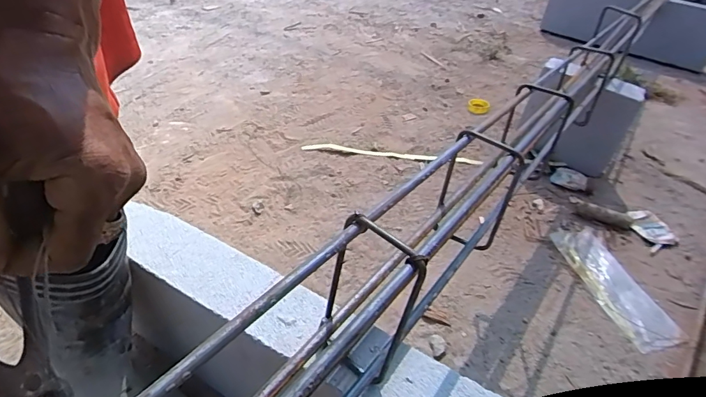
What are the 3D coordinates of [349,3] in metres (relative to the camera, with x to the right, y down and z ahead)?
(-0.016, -0.916, 2.085)

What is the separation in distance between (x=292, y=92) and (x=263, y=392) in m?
0.997

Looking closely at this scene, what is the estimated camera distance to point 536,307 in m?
0.703

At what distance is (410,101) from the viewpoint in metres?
1.254

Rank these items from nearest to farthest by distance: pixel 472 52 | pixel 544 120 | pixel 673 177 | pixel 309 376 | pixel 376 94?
pixel 309 376 < pixel 544 120 < pixel 673 177 < pixel 376 94 < pixel 472 52

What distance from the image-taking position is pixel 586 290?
2.434 feet

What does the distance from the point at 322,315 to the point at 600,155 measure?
2.744 feet

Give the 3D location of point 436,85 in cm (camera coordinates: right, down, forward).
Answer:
(25.3, -34.5, 134.9)

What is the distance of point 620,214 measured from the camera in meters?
0.878

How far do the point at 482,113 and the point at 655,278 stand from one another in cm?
58.3

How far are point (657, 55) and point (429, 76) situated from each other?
96.2cm

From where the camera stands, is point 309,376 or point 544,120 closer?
point 309,376

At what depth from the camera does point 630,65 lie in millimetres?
1495

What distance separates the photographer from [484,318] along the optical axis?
0.683 meters

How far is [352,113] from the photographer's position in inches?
46.14

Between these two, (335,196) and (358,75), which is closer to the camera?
(335,196)

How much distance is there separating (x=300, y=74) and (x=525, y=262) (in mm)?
846

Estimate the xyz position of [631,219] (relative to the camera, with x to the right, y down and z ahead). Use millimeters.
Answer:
(547, 41, 872)

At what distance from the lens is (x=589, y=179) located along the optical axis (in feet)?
3.222

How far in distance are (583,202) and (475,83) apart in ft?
2.012

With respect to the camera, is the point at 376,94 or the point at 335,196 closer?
the point at 335,196

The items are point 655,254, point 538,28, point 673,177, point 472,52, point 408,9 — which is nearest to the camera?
point 655,254

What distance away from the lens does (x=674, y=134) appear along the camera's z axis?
1175mm
